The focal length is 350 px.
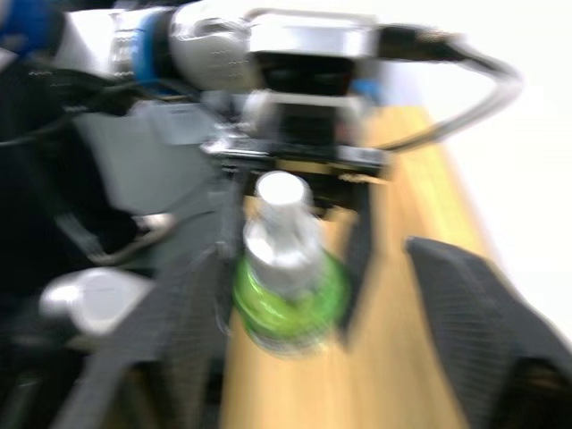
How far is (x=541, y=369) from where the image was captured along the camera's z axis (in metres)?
0.06

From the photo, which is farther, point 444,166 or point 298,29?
point 444,166

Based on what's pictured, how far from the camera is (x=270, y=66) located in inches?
5.52

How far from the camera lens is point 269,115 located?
181 mm

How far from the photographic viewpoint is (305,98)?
159 mm

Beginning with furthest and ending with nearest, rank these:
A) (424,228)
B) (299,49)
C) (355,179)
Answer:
1. (424,228)
2. (355,179)
3. (299,49)

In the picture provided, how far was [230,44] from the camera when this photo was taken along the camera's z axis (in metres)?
0.22

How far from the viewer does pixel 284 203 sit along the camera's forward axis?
4.27 inches

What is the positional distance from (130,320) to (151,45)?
0.763 feet

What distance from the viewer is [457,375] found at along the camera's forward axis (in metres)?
0.07

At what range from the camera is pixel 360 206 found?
0.17 meters

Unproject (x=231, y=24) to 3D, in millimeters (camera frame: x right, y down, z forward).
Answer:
(-34, -119, 219)

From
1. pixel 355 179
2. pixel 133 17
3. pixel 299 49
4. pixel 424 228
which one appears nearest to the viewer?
pixel 299 49

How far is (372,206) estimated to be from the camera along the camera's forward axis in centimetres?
16.8

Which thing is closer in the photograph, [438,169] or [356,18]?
[356,18]

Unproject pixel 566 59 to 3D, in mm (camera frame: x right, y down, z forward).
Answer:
(254, -138, 309)

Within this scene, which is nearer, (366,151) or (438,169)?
(366,151)

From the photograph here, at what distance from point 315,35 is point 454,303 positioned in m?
0.10

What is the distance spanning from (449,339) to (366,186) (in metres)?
0.10

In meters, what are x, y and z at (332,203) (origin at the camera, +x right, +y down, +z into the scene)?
(0.024, -0.005, 0.179)

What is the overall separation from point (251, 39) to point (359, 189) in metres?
0.09

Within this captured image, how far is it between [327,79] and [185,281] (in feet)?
0.35

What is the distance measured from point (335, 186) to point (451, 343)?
0.360 ft
